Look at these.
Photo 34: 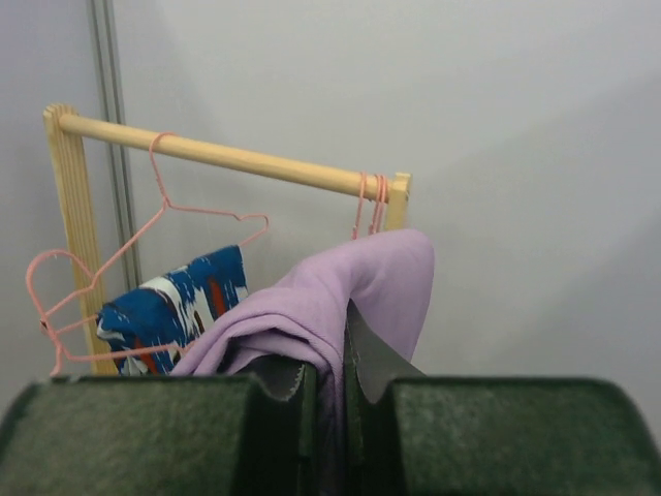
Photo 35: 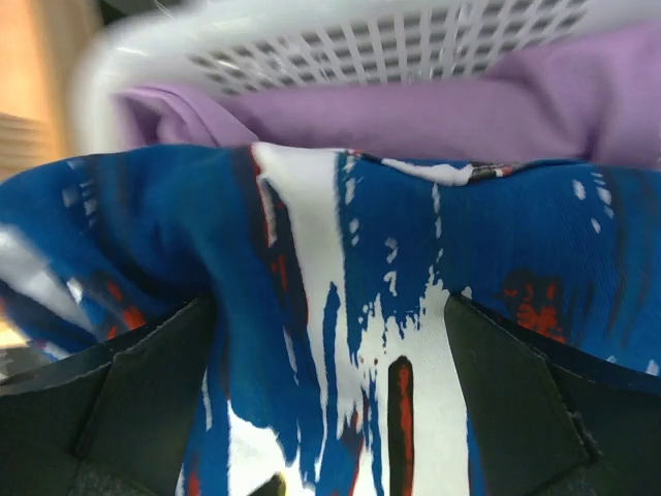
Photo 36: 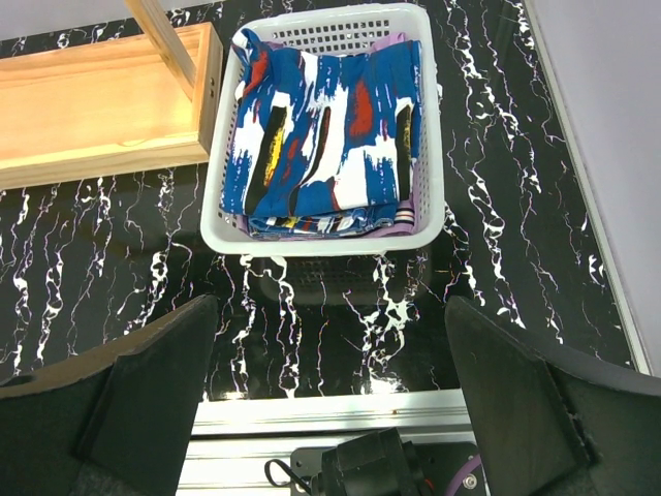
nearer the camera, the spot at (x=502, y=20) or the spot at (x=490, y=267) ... The spot at (x=490, y=267)
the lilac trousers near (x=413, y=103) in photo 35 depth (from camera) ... 17.0 centimeters
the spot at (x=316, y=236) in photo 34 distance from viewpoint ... 80.8 centimeters
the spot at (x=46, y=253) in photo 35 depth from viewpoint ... 12.6 centimeters
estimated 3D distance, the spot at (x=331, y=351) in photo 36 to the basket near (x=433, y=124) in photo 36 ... 28.7 centimeters
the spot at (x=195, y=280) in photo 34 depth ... 64.9 centimeters
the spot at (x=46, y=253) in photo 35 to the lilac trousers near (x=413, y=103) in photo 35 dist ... 14.6 centimeters
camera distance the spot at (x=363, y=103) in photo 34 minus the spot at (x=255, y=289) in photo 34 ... -23.4 centimeters
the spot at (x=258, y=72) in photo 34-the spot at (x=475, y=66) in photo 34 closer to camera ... The spot at (x=475, y=66) in photo 34
